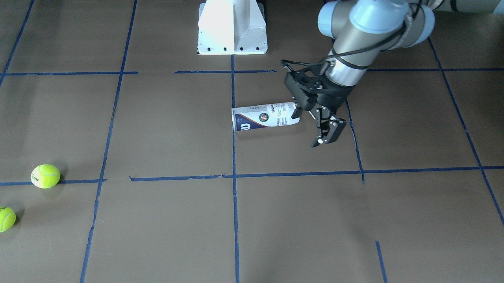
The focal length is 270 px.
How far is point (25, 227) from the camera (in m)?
0.75
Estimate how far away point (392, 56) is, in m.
1.06
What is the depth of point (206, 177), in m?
0.82
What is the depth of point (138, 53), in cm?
101.0
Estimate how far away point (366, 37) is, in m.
0.43
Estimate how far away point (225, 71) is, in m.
1.00
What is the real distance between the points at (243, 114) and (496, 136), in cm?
87.2
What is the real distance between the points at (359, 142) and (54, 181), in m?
0.93
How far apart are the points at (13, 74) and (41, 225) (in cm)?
55.5
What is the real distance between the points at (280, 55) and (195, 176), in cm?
55.8
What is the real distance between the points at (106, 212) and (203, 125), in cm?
38.1
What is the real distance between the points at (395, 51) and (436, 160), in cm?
45.8
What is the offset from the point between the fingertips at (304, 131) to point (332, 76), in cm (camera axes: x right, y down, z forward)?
2.1, -9.2, -15.8
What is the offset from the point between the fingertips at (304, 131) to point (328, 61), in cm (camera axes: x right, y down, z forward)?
1.0, -11.5, -17.5
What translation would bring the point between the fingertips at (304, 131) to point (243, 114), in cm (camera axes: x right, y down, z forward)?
-15.4, -6.1, 18.7
